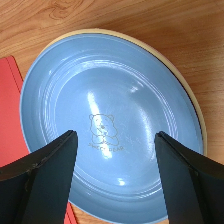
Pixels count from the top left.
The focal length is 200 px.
Laterally, the blue plate located at column 106, row 126 lies away from the gripper tips by 0.9 cm to the left.
To be level with the blue plate located at column 106, row 126, the gripper must still advance 4.1 cm.
